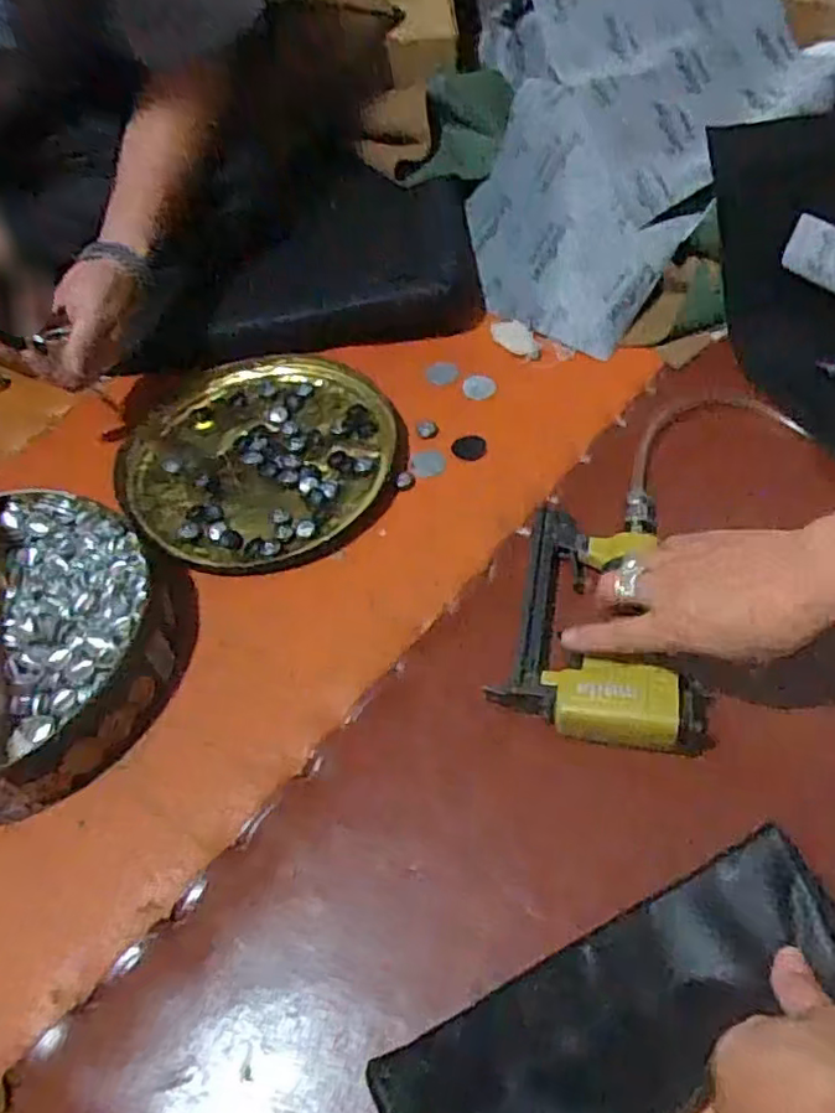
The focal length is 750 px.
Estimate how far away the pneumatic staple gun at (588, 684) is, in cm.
56.2
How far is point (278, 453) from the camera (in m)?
0.708
